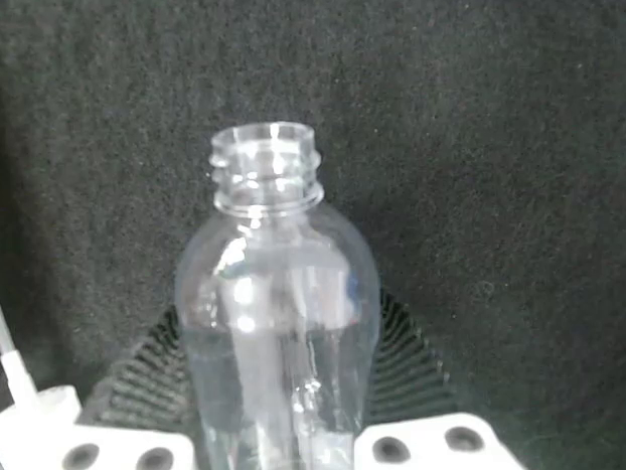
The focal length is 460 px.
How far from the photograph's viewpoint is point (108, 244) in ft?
0.434

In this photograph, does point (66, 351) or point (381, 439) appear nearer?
point (381, 439)

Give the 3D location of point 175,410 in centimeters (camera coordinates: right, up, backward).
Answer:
(-2.7, -3.4, -9.0)

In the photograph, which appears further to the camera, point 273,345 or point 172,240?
point 172,240

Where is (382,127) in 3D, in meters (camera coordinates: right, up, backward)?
(0.020, 0.030, -0.129)

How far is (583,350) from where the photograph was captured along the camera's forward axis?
141 millimetres

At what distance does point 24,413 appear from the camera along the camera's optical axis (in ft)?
0.407

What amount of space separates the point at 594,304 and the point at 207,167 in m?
0.121

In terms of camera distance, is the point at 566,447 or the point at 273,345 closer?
the point at 273,345

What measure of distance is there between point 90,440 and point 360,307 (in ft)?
0.187

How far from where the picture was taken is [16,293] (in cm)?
13.4

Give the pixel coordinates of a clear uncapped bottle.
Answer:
(277, 287)

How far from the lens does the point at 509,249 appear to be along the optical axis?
136 mm

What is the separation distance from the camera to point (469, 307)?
139mm

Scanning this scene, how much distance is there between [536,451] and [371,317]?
0.284ft

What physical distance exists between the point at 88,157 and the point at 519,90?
0.122 meters

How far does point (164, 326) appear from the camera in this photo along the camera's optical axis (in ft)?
0.350

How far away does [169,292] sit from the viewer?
135mm
